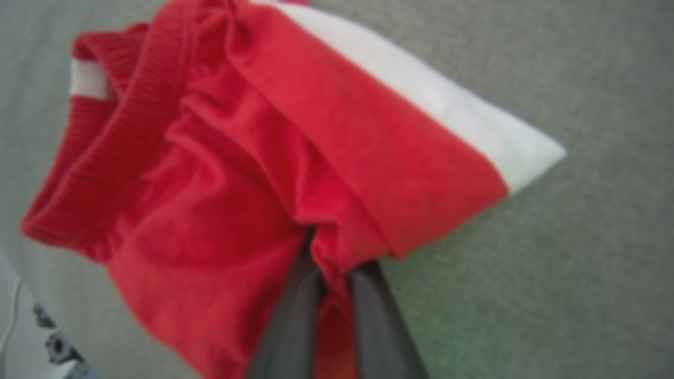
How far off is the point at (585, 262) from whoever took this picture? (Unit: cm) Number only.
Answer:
9.7
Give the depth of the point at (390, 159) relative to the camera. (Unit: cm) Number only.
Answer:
8.1
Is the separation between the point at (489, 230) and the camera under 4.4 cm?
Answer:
no
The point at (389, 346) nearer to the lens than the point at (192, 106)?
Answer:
yes
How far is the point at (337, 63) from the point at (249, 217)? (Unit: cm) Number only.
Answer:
6.3
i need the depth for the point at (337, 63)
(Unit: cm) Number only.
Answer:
8.9
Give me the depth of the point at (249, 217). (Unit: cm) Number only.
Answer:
9.6
